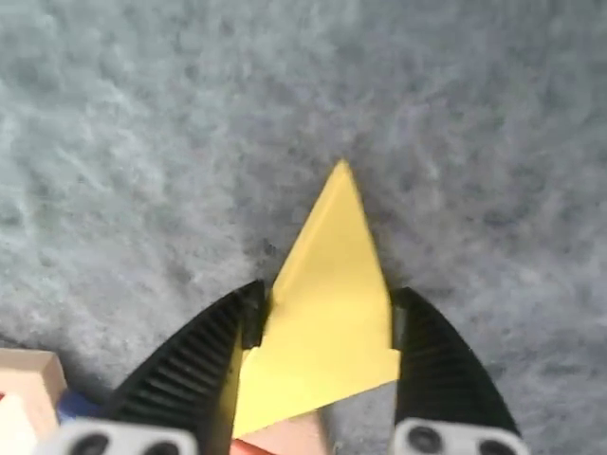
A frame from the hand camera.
Estimate how far point (x=513, y=25) lies from point (x=377, y=44) in the physical scene.
0.028 m.

Taking depth into account, what's the distance between point (x=179, y=186) and point (x=118, y=78)?
0.028 m.

Is point (x=377, y=44) more than 0.04 m from where the picture was taken? Reply YES or NO.
YES.

